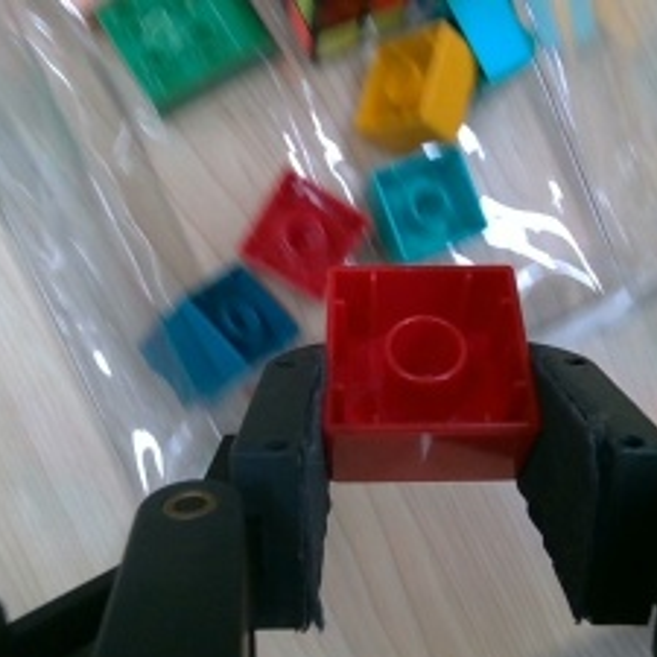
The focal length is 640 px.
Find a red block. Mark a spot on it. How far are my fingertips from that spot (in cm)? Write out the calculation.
Where the fingertips would meet: at (423, 387), depth ≈ 11.2 cm
Red block: at (462, 410), depth ≈ 9.5 cm
Ahead = object depth - fingertip depth = 9.5 - 11.2 = -1.7 cm
Right of the fingertips ≈ 0.5 cm
Down from the fingertips ≈ 0.2 cm
Distance = √(ahead² + right² + down²) = √((-1.7)² + 0.5² + 0.2²) = 1.8 cm
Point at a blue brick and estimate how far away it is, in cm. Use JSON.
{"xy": [229, 328], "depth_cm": 19.1}
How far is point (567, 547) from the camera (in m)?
0.079
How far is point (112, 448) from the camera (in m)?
0.208
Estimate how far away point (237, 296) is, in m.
0.197
